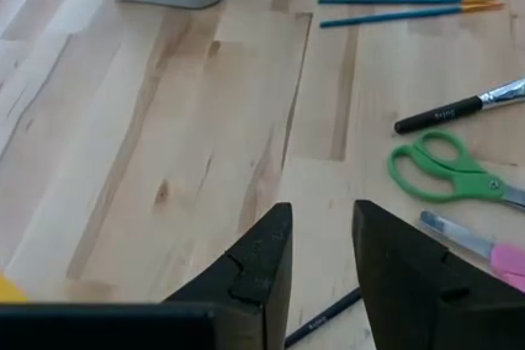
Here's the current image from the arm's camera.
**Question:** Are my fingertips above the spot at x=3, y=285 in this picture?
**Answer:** Yes.

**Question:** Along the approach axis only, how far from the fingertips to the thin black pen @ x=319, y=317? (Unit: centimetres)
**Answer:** 9.3 centimetres.

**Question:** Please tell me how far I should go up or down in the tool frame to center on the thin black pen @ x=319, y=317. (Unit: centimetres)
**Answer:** Down by 12.1 centimetres.

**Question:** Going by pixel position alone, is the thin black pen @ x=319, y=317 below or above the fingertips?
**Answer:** Below.

